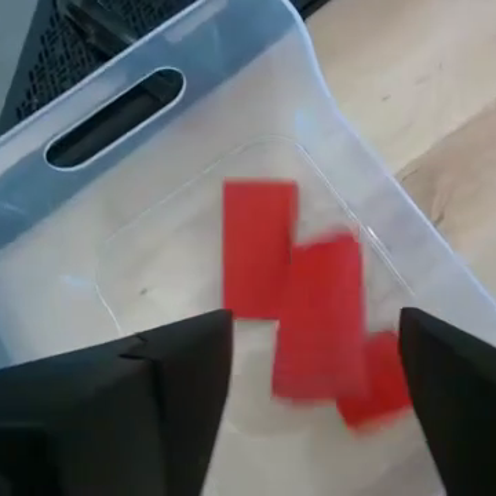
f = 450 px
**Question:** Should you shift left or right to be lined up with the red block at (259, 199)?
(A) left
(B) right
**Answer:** A

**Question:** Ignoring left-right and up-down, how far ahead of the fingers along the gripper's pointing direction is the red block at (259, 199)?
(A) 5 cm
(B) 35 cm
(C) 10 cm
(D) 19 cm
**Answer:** C

